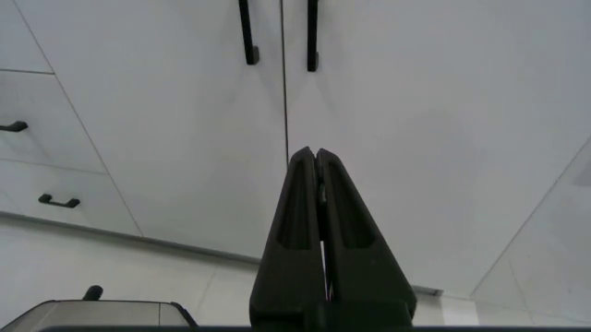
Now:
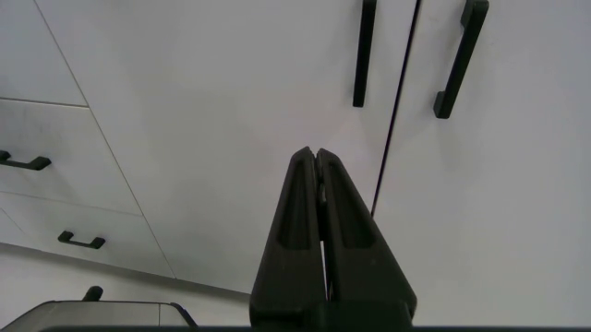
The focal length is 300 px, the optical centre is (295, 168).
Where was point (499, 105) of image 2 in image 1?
[353, 61]
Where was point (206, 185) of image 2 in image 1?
[154, 141]
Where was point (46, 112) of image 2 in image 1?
[20, 80]
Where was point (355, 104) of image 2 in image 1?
[248, 63]
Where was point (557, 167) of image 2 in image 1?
[408, 111]
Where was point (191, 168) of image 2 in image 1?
[141, 125]
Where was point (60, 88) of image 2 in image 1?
[29, 57]
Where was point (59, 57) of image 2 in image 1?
[27, 31]
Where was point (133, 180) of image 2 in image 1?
[96, 139]
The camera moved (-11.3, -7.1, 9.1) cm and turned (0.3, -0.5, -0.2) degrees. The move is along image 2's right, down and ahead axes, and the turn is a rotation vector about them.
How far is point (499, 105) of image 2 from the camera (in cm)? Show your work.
Same point in image 1: (353, 61)
Lens distortion: small
Without the rotation = (353, 61) rotated by (-0.3, 0.5, 0.2) degrees = (356, 63)
Shift in x = 356 − 499 = -143 px
Pixels from centre = 356 − 295 = 61 px
Depth = (focal length × move right − pixels from centre × move ahead) ÷ shift = (300 × (-11.3) − 61 × 9.1) ÷ (-143) = (-3390 − 555.1) ÷ (-143) = -3945.1 ÷ (-143) = 27.6 cm
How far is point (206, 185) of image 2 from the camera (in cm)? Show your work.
Same point in image 1: (154, 141)
Lens distortion: small
Without the rotation = (154, 141) rotated by (-0.3, 0.5, 0.2) degrees = (157, 142)
Shift in x = 157 − 206 = -49 px
Pixels from centre = 157 − 295 = -138 px
Depth = (focal length × move right − pixels from centre × move ahead) ÷ shift = (300 × (-11.3) − (-138) × 9.1) ÷ (-49) = (-3390 − (-1255.8)) ÷ (-49) = -2134.2 ÷ (-49) = 43.6 cm
